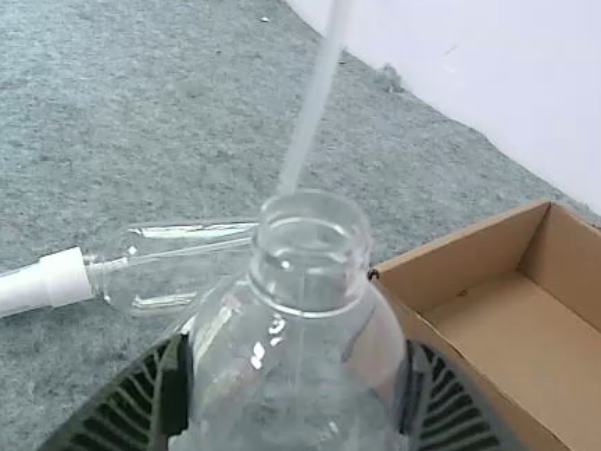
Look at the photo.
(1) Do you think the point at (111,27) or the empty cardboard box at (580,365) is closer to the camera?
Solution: the empty cardboard box at (580,365)
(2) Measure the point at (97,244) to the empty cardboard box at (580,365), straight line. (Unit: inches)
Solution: 10.3 in
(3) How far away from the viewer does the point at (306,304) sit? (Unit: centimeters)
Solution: 11.6 cm
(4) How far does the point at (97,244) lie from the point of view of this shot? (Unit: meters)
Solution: 0.318 m
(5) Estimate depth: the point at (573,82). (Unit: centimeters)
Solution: 48.8 cm
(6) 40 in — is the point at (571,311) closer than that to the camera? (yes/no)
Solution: yes
